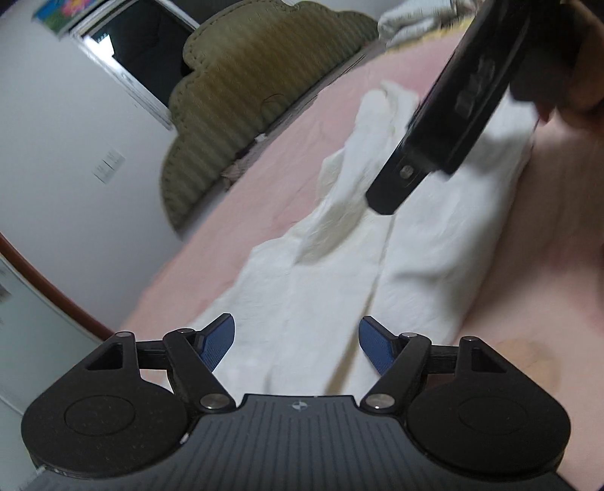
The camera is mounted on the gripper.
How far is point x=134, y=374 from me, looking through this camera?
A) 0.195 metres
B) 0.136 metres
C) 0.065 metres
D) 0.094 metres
C)
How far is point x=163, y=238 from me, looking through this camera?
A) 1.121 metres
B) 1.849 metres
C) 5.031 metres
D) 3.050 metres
B)
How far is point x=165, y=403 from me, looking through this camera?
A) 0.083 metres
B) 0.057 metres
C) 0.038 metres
B)
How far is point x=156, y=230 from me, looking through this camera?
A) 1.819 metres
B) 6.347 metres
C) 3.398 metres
A)
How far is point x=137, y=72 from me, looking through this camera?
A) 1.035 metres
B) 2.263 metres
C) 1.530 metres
C)
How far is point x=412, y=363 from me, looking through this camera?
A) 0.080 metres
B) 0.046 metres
A)
